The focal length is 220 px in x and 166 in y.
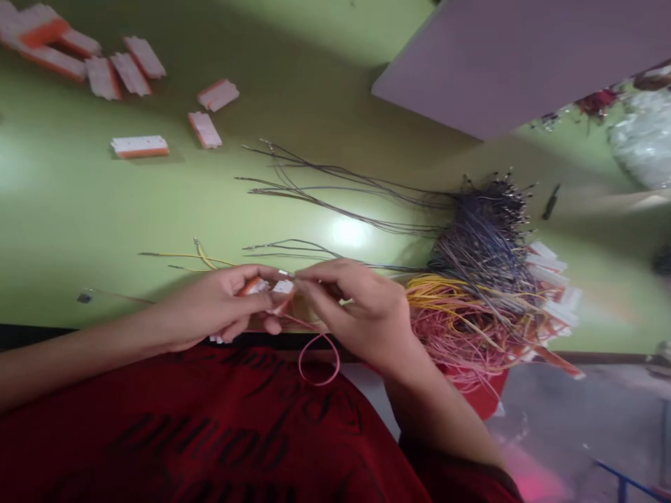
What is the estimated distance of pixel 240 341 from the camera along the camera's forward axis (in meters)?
0.207

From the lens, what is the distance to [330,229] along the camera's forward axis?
0.932ft

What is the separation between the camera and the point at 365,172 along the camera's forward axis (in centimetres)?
36.9

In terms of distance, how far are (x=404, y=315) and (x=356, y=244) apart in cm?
16.1

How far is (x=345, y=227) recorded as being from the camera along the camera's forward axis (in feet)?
0.963

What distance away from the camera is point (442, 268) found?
0.998 ft

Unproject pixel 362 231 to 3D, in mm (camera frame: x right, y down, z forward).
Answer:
(34, -35, 303)

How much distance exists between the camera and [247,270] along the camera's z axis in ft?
0.668

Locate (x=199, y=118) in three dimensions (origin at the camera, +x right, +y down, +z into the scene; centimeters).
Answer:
(-14.5, -18.7, 21.4)

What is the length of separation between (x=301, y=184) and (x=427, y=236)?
0.213 meters

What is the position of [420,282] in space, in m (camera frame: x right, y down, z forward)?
(0.103, 0.052, 0.294)

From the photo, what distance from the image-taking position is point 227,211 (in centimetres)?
23.6

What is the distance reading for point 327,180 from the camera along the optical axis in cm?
28.8

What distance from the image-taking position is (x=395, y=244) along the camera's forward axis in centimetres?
32.7
